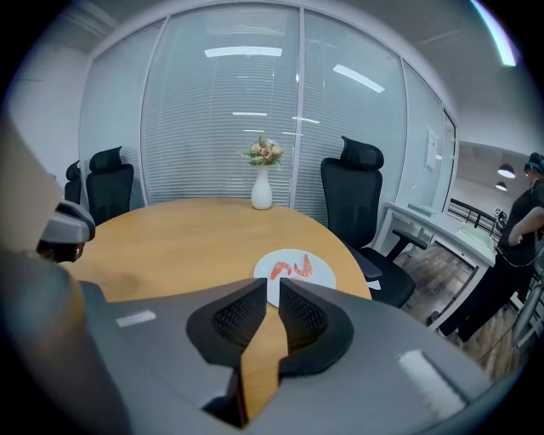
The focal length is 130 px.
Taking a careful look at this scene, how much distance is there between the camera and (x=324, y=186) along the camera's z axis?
0.658 m

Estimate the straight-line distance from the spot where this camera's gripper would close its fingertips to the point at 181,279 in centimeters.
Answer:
21.0

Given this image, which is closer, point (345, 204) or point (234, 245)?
point (234, 245)

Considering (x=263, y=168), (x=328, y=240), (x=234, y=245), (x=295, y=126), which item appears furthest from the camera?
(x=295, y=126)

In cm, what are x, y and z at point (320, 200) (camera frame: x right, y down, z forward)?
(34.1, -11.1, 90.6)

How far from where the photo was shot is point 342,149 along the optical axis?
0.781 metres

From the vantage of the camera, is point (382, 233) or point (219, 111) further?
point (382, 233)

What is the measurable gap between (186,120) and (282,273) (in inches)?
38.81

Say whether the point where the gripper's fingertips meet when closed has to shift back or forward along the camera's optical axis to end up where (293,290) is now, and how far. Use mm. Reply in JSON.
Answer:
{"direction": "back", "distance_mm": 19}

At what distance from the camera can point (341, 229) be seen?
0.707 meters

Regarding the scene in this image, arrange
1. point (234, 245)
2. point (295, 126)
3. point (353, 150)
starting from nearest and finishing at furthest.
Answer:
1. point (234, 245)
2. point (353, 150)
3. point (295, 126)

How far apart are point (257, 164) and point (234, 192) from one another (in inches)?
13.89

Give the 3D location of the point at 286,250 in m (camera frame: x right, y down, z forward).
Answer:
(0.032, 0.081, 0.298)

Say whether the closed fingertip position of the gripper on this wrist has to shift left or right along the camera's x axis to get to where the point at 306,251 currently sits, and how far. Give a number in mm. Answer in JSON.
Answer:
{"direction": "right", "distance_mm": 91}

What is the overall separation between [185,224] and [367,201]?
0.981 meters

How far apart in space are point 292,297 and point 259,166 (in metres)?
0.536

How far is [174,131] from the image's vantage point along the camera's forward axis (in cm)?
61.9

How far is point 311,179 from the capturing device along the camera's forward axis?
0.842m

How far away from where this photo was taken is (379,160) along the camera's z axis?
0.636 meters

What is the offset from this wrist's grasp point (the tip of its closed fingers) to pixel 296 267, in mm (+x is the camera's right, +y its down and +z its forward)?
(54, 52, 144)

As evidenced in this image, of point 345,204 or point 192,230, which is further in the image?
point 345,204

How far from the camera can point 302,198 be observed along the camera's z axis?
2.903 feet

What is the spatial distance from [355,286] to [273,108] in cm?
92.2

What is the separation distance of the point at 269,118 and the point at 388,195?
122.0cm

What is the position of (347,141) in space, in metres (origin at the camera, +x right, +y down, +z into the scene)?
(0.415, -0.420, 0.606)

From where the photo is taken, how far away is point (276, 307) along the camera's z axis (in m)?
0.174

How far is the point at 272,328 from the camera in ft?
0.474
